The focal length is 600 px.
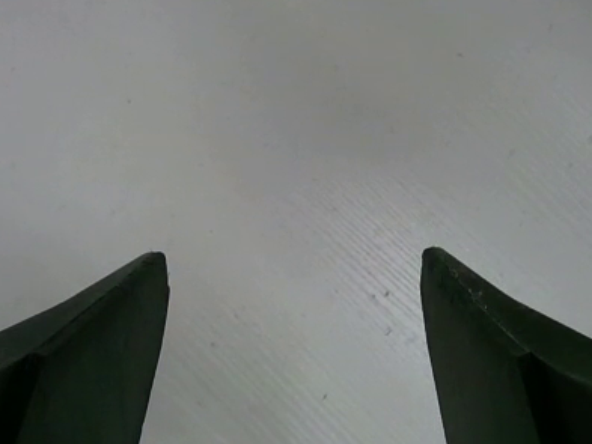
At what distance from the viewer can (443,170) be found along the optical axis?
0.313 m

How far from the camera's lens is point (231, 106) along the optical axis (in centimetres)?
31.4

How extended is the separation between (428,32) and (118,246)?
20.2 centimetres

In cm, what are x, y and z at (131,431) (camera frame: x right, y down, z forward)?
(-3.3, 4.1, 12.1)

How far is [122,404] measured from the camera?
115 mm

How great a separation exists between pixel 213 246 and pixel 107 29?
0.131m

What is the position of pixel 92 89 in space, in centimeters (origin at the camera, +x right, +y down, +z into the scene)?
(-10.7, -7.0, 31.2)

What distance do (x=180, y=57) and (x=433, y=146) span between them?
144mm

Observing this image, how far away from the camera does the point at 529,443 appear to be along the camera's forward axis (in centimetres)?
7.5

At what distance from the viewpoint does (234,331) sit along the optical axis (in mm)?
297

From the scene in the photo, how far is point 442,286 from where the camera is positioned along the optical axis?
0.405ft

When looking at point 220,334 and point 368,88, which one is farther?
point 368,88

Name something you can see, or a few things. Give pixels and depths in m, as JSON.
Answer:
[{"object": "table", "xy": [282, 47], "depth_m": 0.320}]

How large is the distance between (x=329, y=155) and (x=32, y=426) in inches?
9.66

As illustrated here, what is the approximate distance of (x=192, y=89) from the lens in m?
0.314

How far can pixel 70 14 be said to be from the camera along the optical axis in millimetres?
318

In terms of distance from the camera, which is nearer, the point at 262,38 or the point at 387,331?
the point at 387,331
